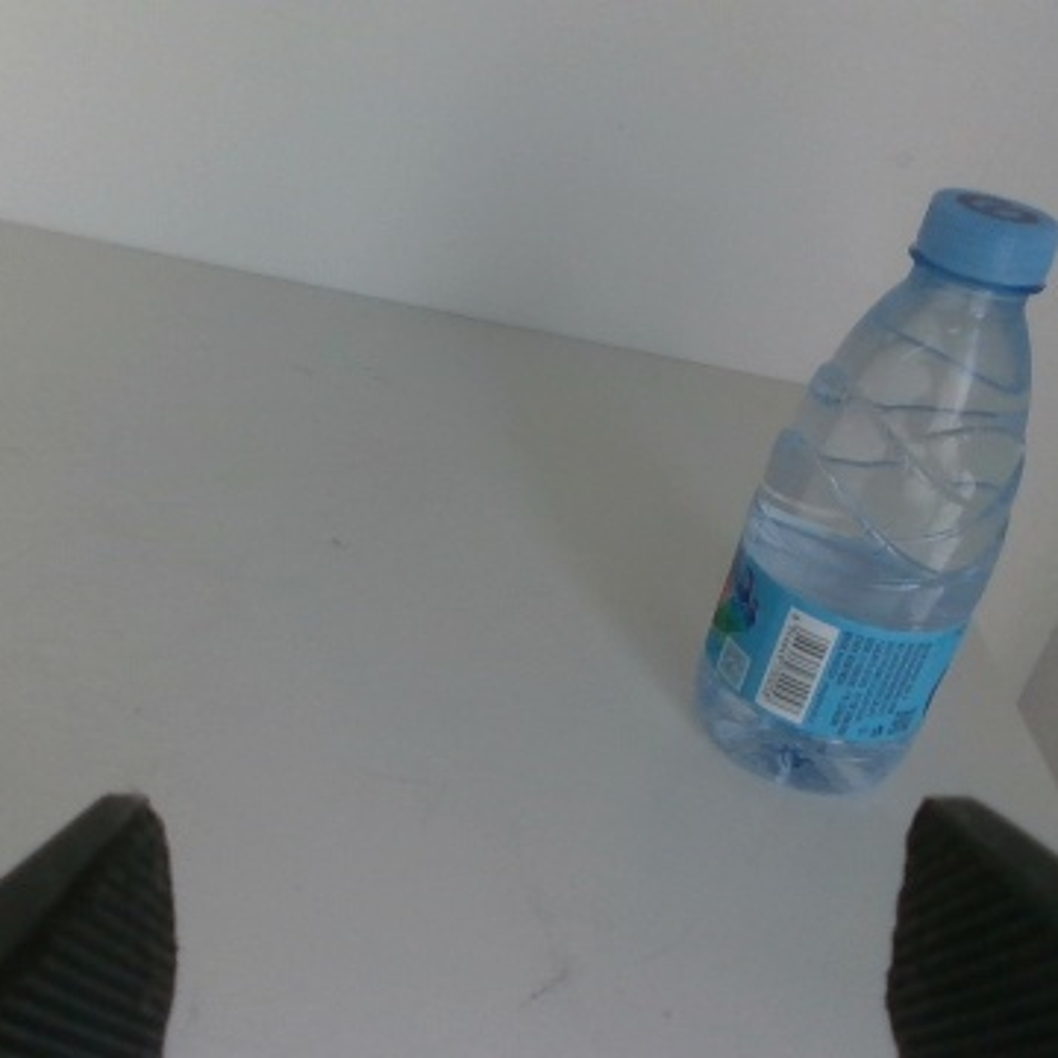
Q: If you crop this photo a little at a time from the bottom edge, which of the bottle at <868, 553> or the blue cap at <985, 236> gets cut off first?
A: the bottle
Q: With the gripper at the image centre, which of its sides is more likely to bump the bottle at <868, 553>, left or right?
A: right
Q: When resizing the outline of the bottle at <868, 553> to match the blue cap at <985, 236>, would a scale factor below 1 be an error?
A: no
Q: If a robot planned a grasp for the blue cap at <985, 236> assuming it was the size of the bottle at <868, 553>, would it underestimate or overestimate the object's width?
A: overestimate
